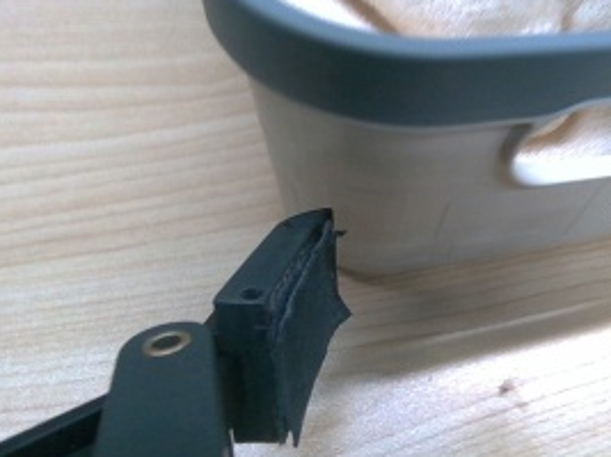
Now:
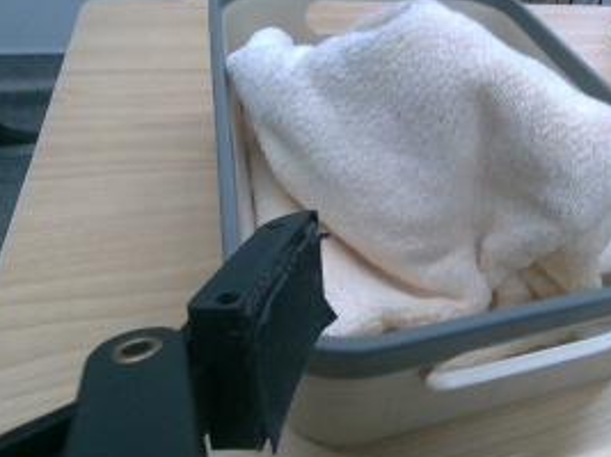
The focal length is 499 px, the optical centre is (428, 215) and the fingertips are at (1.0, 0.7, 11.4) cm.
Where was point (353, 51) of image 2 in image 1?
out of view
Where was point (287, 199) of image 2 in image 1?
out of view
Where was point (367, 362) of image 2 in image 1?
[429, 87]
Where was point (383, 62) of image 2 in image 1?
out of view
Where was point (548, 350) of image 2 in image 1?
out of view
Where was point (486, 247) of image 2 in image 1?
[578, 19]
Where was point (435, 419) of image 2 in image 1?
[499, 248]
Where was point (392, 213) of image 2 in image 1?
out of view
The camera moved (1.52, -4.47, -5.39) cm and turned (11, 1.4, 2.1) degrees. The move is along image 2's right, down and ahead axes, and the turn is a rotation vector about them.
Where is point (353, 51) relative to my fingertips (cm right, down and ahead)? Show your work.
Match in image 1: out of view, so can't triangulate
Depth by eye ~ 19.0 cm
Right of the camera = (x - centre x) * depth / focal length = (353 - 428) * 19.0 / 499 = -2.9 cm
Down from the camera = (y - centre y) * depth / focal length = (51 - 215) * 19.0 / 499 = -6.2 cm
Offset = (right, down, depth) - fingertips = (-2.9, -6.2, 19.0) - (1.0, 0.7, 11.4) = (-3.9, -6.9, 7.6) cm
Between the fingers? no
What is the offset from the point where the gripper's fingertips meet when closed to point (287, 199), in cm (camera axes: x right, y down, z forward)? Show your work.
Match in image 1: out of view, so can't triangulate
Depth by eye ~ 23.1 cm
Right of the camera = (x - centre x) * depth / focal length = (287 - 428) * 23.1 / 499 = -6.5 cm
Down from the camera = (y - centre y) * depth / focal length = (199 - 215) * 23.1 / 499 = -0.7 cm
Offset = (right, down, depth) - fingertips = (-6.5, -0.7, 23.1) - (1.0, 0.7, 11.4) = (-7.5, -1.4, 11.7) cm
Between the fingers? no
